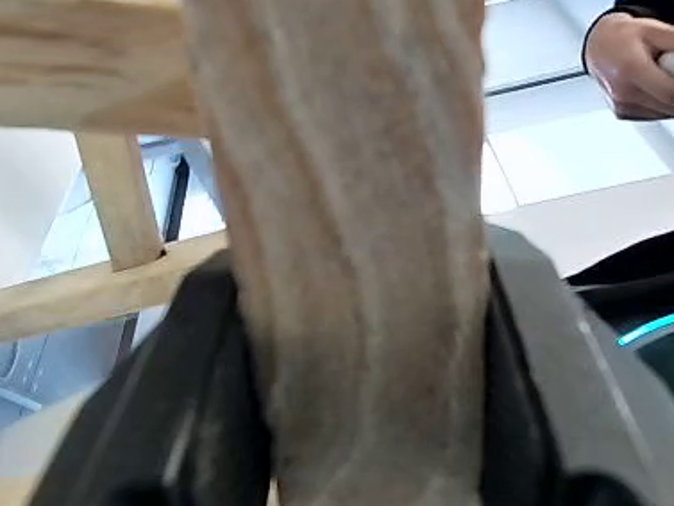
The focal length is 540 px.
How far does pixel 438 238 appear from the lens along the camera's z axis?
6.2cm

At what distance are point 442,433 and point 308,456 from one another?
0.017 m

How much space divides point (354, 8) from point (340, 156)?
16 millimetres

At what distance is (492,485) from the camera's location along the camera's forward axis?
0.068 m

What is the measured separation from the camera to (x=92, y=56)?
10.6 centimetres

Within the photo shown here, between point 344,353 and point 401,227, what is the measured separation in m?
0.017

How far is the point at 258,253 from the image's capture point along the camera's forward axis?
6.3cm

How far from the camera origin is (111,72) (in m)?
0.109

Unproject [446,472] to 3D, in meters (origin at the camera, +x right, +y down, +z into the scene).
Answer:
(0.014, 0.028, 0.073)

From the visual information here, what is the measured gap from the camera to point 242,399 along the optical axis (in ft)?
0.210

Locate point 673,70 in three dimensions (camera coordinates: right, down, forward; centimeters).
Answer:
(33.3, -18.1, 53.3)

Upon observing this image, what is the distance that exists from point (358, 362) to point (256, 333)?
0.042ft

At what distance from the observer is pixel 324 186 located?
60mm

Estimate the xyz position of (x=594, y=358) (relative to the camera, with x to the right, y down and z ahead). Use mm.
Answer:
(27, 11, 58)

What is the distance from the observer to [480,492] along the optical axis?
74mm

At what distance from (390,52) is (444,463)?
5.2 centimetres

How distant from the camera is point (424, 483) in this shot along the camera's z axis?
0.074 m
